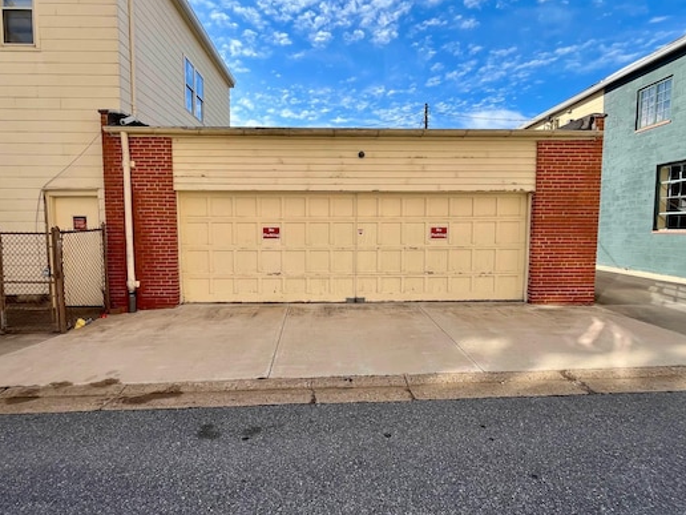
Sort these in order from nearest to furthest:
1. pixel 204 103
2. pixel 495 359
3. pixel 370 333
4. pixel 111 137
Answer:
pixel 495 359 → pixel 370 333 → pixel 111 137 → pixel 204 103

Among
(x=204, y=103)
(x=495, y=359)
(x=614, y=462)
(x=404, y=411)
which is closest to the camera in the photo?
(x=614, y=462)

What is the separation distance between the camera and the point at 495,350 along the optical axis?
5187 mm

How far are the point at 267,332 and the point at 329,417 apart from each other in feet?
8.85

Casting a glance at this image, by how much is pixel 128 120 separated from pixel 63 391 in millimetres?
5358

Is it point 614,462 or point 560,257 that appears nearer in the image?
point 614,462

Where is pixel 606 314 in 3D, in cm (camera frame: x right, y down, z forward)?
(483, 104, 711)

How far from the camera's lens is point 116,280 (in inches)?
291

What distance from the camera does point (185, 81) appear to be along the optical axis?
10.8 metres

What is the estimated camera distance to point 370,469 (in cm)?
280

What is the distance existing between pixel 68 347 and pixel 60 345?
23 cm

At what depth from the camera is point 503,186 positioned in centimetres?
770

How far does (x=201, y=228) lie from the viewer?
7650 mm

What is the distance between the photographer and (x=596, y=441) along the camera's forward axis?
3166 mm

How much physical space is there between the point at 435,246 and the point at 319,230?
2.40 metres

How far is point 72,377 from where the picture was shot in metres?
4.34

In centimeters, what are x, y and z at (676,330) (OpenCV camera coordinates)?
(521, 114, 609)

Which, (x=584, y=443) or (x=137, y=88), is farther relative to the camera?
(x=137, y=88)

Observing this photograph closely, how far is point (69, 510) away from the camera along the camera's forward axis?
7.78 feet

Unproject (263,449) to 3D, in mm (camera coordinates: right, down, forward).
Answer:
(-632, 1521, 3042)

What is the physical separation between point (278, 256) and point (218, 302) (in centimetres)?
155

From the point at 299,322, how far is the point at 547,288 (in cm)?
508

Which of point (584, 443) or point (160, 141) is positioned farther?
point (160, 141)
